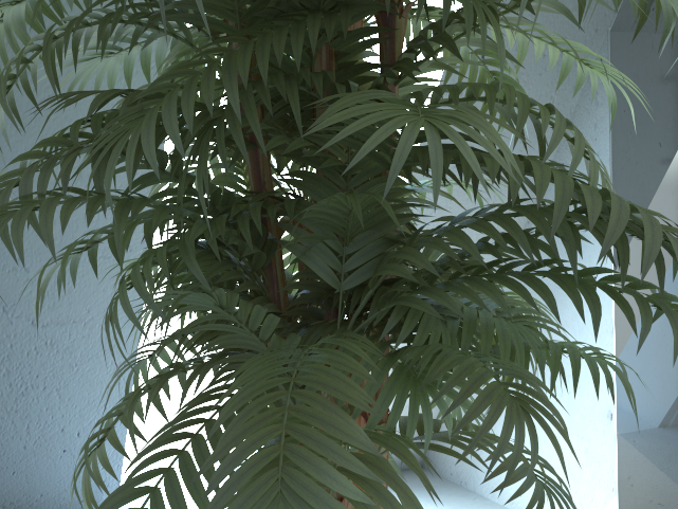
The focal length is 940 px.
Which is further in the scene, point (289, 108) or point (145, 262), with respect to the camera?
point (289, 108)

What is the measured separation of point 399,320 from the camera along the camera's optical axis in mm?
998

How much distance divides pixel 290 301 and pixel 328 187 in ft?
0.59

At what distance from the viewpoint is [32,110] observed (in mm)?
1940

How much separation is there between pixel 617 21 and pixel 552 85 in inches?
8.5

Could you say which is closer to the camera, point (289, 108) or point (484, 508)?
point (289, 108)

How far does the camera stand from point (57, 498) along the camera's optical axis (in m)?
2.75

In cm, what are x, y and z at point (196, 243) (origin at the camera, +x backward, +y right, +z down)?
(-109, -17, -1)

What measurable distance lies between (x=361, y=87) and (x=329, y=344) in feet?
1.10

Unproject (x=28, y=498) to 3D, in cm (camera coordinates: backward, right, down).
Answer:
(-270, -91, 71)

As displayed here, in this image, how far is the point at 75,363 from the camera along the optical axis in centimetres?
244

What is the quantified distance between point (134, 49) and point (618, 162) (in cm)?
145

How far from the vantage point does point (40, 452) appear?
2.60 m

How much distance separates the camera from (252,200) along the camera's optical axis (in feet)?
3.54

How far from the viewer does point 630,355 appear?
2374 mm

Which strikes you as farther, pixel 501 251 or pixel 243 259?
pixel 243 259

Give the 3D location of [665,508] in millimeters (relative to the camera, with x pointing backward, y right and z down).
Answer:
(-2293, 794, 617)

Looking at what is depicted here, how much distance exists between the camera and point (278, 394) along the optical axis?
80cm

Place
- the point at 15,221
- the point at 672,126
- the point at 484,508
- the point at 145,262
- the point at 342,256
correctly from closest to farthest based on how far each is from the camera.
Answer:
the point at 15,221 < the point at 145,262 < the point at 342,256 < the point at 672,126 < the point at 484,508

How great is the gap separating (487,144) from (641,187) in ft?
5.65

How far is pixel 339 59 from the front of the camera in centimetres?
111

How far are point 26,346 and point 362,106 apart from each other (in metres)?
1.83

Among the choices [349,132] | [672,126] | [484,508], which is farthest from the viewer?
[484,508]
